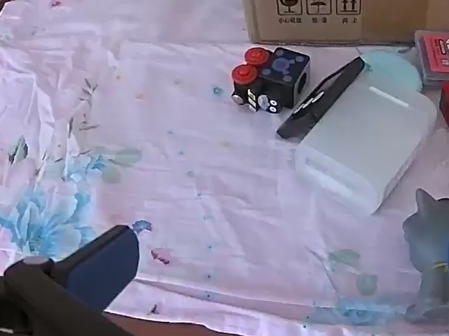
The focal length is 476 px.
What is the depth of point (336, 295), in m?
0.266
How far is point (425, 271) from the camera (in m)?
0.252
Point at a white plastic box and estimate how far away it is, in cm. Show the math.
Pixel: (363, 146)
Edges: (329, 192), (401, 86)
Size in pixels = √((401 - 329)² + (192 - 86)²) = 128 px
Real size ≈ 8.6 cm
Distance from the camera = focal length · real size / size in pixels = 476 · 8.6 / 128 = 32.0 cm
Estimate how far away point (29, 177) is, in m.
0.327
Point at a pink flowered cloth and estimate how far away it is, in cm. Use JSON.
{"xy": [147, 86], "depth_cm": 38.6}
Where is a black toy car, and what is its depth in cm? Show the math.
Pixel: (268, 78)
Edges: (264, 110), (274, 50)
Size in pixels = √((274 - 264)² + (110 - 50)²) = 61 px
Real size ≈ 4.8 cm
Distance from the camera = focal length · real size / size in pixels = 476 · 4.8 / 61 = 37.5 cm
